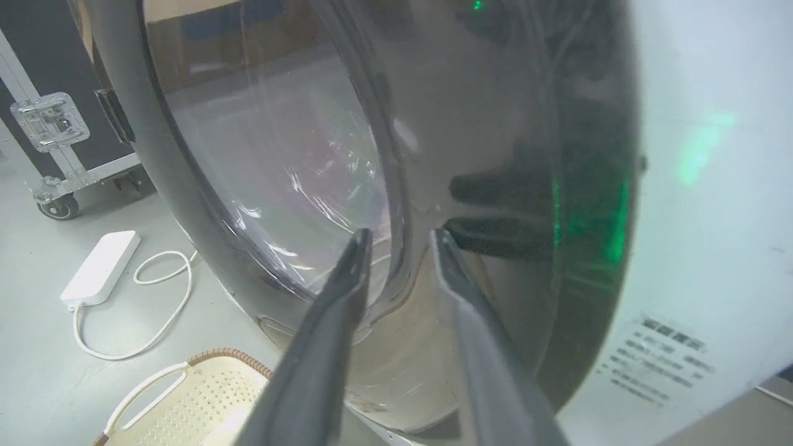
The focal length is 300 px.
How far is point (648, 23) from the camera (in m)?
0.08
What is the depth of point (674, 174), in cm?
8.8
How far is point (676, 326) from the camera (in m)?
0.11
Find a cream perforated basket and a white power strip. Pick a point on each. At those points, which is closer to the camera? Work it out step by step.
Cream perforated basket: at (196, 414), depth ≈ 46.6 cm
White power strip: at (92, 284), depth ≈ 69.9 cm
Compare the depths: 46.6 < 69.9
Closer: cream perforated basket
